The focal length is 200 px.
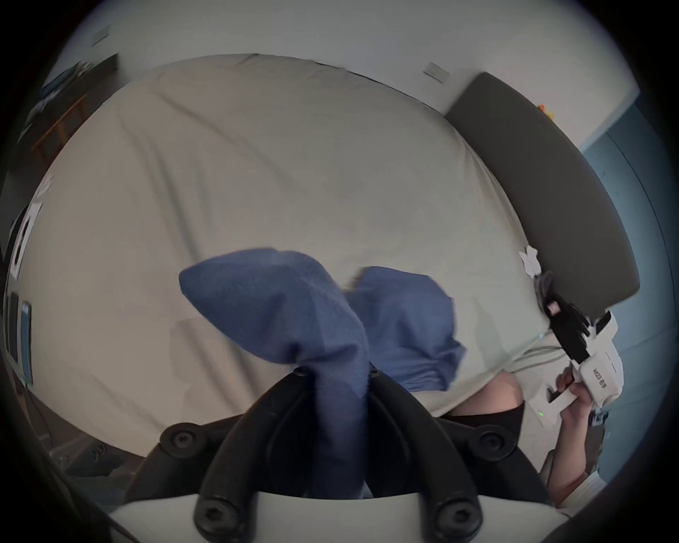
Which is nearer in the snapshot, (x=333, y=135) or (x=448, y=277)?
(x=448, y=277)

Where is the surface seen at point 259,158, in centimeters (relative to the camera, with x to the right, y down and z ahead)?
(-14.4, -20.7, 30.7)

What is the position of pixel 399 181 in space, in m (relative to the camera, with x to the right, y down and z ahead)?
(0.135, -0.209, 0.417)

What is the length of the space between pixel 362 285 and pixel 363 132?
1.447 feet

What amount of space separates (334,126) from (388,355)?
52.3cm

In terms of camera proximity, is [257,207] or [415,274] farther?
[415,274]

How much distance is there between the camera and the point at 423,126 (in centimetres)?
67.6

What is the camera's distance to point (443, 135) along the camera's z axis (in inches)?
28.73

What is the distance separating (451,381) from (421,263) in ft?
0.69

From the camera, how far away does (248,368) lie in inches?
7.77

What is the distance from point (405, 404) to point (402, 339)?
0.664ft

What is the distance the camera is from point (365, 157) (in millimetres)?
409

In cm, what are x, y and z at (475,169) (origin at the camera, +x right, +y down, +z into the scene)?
(61.2, -46.7, 69.6)

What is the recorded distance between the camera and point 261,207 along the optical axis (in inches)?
10.79

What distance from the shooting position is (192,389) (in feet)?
0.53

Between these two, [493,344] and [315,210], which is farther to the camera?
[493,344]

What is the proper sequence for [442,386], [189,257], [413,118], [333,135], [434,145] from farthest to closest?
[413,118] > [434,145] > [333,135] > [442,386] > [189,257]

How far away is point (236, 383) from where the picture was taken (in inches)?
7.32

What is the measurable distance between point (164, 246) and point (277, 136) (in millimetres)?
306

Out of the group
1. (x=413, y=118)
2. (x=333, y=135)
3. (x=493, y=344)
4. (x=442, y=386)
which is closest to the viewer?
(x=442, y=386)

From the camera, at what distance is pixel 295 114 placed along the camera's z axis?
0.40 meters

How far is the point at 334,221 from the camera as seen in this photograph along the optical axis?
0.31 meters

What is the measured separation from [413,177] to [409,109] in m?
0.64
